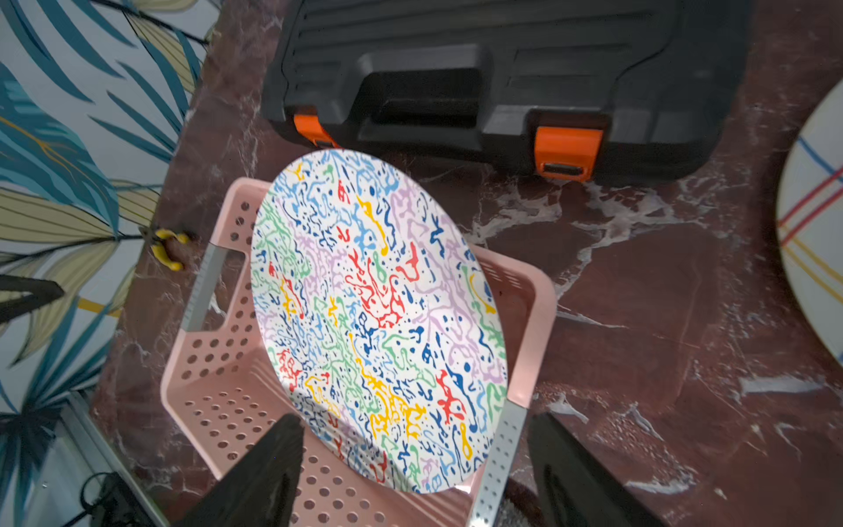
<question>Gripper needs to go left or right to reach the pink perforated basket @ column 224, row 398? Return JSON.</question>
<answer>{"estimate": "left"}</answer>
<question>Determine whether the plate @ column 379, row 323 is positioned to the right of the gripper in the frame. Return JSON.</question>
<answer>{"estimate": false}</answer>
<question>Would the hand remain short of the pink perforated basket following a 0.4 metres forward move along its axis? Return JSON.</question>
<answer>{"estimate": false}</answer>
